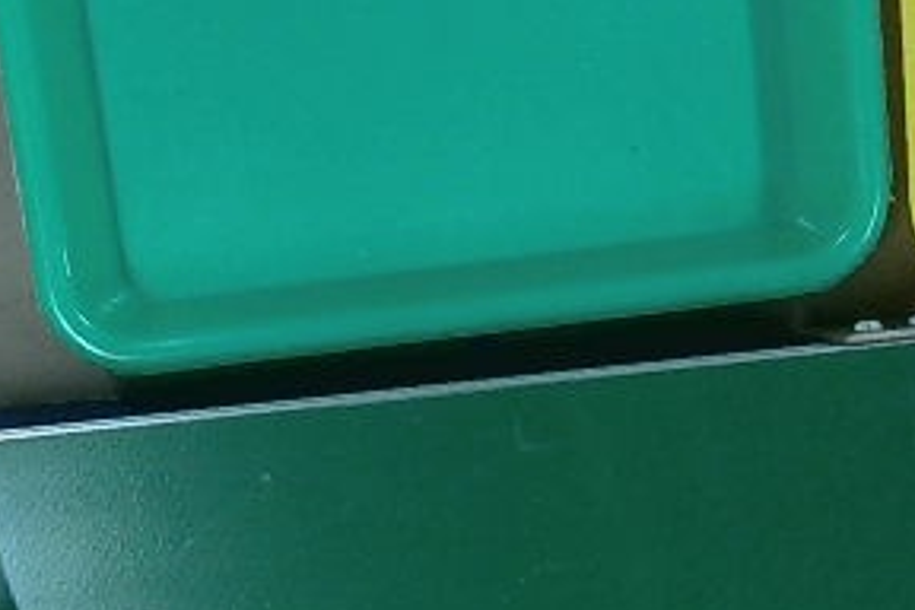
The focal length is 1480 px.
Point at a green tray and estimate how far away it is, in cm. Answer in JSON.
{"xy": [392, 52], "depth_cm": 44.7}
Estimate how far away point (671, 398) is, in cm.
39.7
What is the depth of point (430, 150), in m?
0.45
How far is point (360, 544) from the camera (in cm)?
40.6
